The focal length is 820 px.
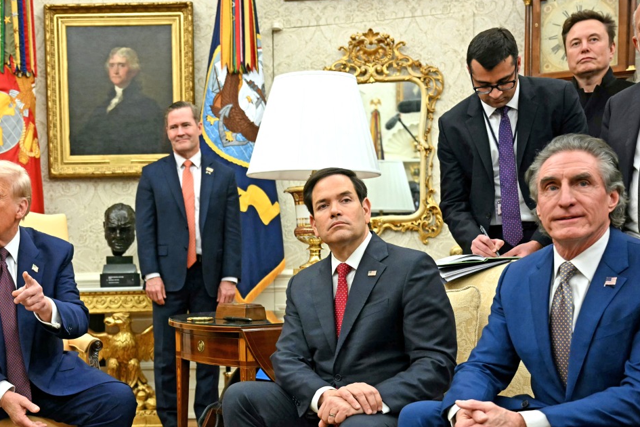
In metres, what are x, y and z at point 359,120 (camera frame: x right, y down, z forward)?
(0.18, -0.42, 3.77)

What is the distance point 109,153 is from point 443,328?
3721mm

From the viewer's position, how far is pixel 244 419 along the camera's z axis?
2843 millimetres

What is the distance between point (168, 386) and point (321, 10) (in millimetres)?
2784

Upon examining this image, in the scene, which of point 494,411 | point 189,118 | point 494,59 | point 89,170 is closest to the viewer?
point 494,411

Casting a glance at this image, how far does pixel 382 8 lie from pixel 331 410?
12.0ft

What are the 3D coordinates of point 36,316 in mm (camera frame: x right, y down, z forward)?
(-1118, 407, 3249)

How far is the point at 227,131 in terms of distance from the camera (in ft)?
17.9

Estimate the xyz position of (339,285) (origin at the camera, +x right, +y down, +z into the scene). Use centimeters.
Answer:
(7, 26, 300)

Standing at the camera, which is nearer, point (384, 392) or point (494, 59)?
point (384, 392)

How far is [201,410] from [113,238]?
1.41 m

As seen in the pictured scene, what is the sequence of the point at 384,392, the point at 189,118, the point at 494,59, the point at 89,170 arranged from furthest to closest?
the point at 89,170 → the point at 189,118 → the point at 494,59 → the point at 384,392

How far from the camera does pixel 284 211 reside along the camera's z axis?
19.1 feet

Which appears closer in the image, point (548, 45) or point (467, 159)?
point (467, 159)

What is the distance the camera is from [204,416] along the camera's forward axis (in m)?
3.86

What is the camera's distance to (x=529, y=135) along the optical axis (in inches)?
135

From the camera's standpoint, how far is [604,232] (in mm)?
2371

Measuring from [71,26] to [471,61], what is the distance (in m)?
3.57

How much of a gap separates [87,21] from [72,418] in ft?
11.6

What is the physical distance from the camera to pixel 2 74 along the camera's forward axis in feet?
17.9

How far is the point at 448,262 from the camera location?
3402 millimetres

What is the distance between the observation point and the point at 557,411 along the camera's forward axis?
7.19 ft

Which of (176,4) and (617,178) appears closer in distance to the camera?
(617,178)
